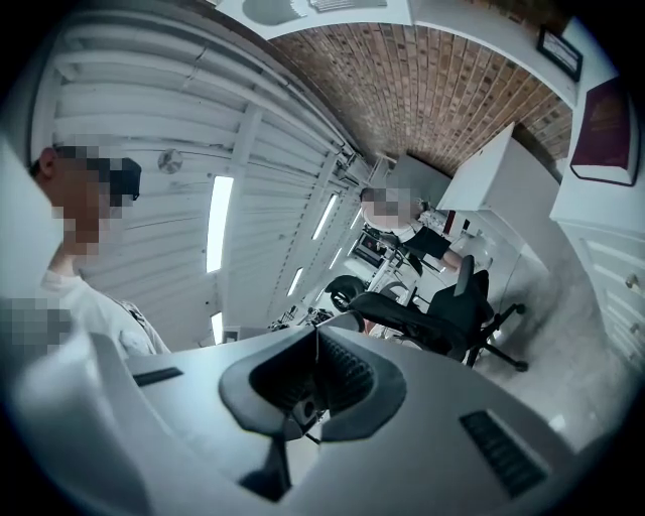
- Give me the range from the camera to the surface at 190,299. [meters] Reply in plain English.
- 1.95 m, roughly.
- Would you say the surface at 305,156 is behind the surface at 252,123, depth-wise, from the camera's view?
- Yes
- Give me the depth of the surface at 315,196. [meters] Reply in plain English.
- Estimated at 2.96 m.
- Tell me the distance from the viewpoint to the surface at 261,140. [meters] Reply in plain English.
- 1.63 m.
- Kindly provide the distance between the surface at 315,196 and the surface at 239,177. [meters] Reply in plain English.
- 1.65 m
- Tell me whether the surface at 239,177 is closer to the camera than the surface at 359,133.
- Yes
- How far are the surface at 190,299 and the surface at 252,123 from each other in meters? Reply in plain English.
- It comes to 2.62 m.
